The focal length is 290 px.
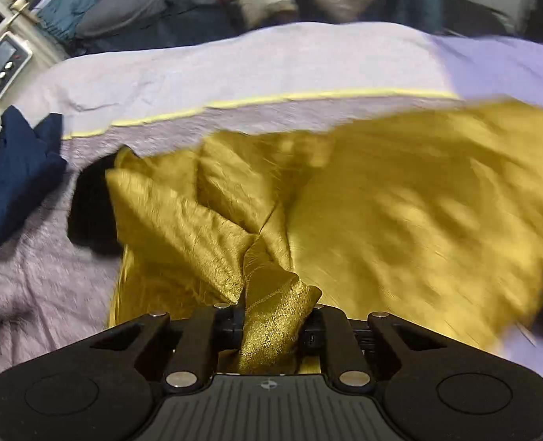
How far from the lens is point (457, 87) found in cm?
28.6

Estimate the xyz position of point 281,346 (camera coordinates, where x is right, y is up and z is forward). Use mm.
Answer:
(3, -40, 87)

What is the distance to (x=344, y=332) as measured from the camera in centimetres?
7.8

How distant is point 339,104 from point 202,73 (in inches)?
9.72

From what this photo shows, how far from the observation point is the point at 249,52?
42.5 centimetres

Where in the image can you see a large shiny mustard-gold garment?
(396, 211)

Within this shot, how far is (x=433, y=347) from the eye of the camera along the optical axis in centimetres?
6.8

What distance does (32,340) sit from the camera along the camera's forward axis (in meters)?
0.318

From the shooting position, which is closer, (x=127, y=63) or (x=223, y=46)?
(x=223, y=46)

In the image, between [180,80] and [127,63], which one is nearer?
[180,80]

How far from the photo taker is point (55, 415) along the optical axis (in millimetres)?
35

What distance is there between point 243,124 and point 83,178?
239mm

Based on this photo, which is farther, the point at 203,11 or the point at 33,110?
the point at 203,11

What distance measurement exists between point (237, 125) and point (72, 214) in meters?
0.253

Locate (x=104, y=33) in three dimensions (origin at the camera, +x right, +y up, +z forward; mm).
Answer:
(-707, 806, 924)

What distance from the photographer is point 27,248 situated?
1.331 feet

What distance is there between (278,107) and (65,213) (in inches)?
15.20

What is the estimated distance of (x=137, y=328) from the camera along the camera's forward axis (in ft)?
0.256
